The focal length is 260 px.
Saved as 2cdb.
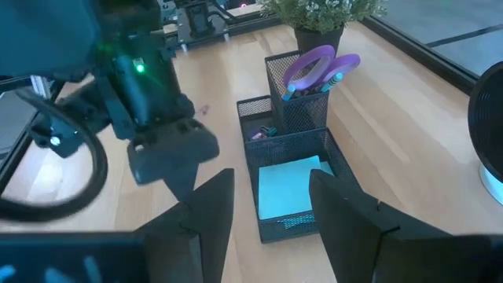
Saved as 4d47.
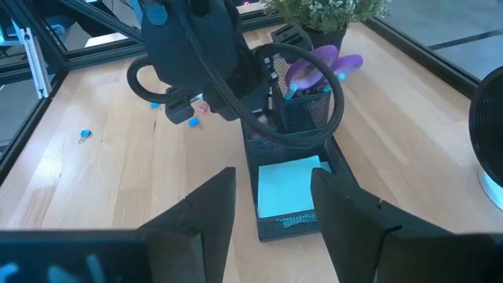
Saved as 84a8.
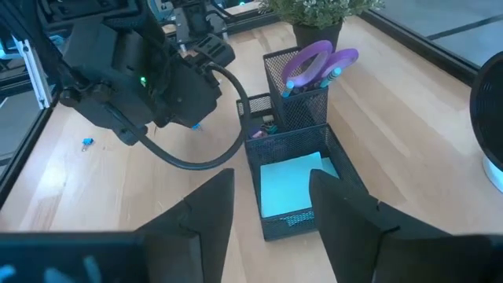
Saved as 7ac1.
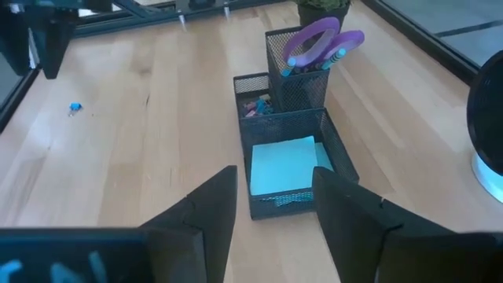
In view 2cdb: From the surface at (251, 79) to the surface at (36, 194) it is 39cm.
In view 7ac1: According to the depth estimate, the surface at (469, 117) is 25cm from the camera.
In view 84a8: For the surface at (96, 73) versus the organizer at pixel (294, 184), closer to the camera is the surface at (96, 73).
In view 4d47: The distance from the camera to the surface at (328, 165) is 31cm.
